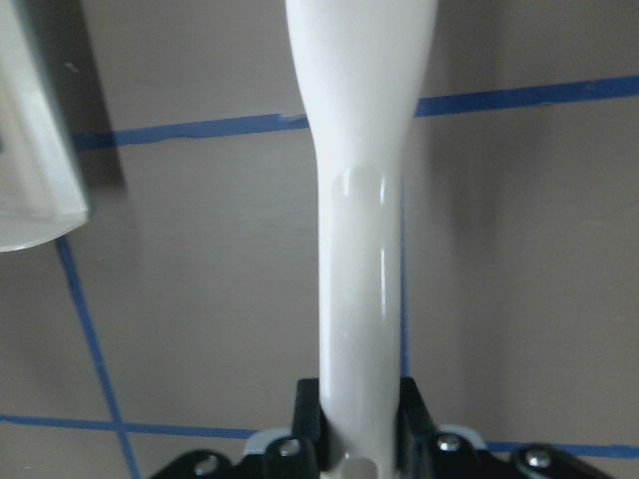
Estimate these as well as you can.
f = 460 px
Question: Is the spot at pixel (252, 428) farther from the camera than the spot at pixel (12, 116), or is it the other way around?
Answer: The spot at pixel (252, 428)

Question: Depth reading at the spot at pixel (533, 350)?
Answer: 293 millimeters

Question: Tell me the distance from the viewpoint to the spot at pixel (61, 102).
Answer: 296 millimeters

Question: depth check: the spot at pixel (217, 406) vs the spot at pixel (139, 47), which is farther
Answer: The spot at pixel (217, 406)

